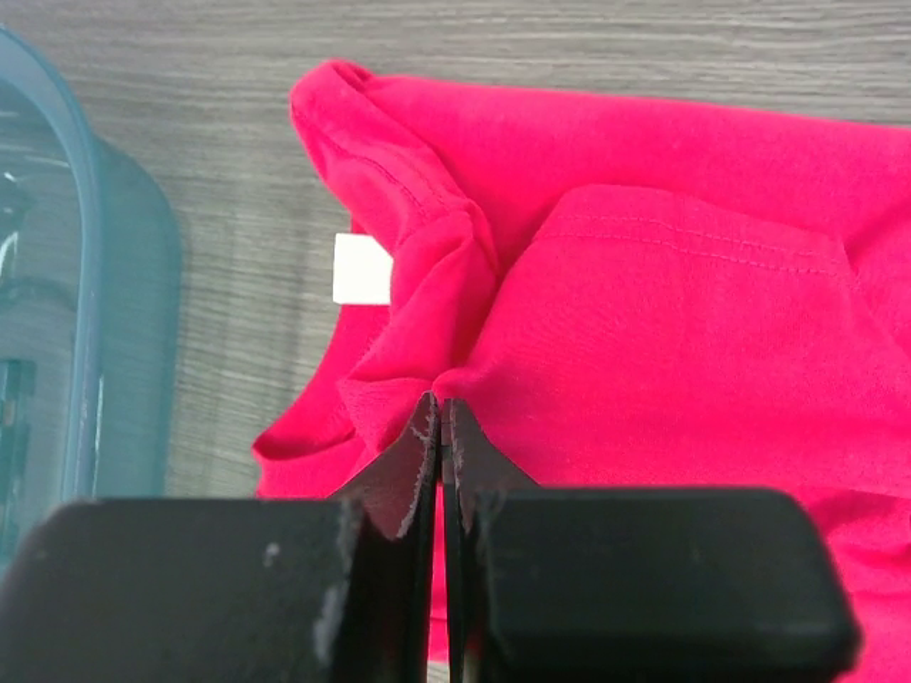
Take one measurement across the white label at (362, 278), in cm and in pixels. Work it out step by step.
True size ≈ 2.6 cm
Opposite edges: (361, 304), (364, 234)
Size in the image = √((364 - 361)² + (304 - 234)²) = 70 px
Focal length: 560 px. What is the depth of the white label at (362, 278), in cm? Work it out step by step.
Distance from the camera = focal length × true size / size in the image = 560 × 2.6 / 70 = 20.8 cm
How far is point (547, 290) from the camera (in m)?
0.175
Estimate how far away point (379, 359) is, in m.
0.170
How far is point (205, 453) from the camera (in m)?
0.252
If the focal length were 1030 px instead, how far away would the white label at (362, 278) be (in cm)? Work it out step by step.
Distance from the camera = focal length × true size / size in the image = 1030 × 2.6 / 70 = 38.3 cm
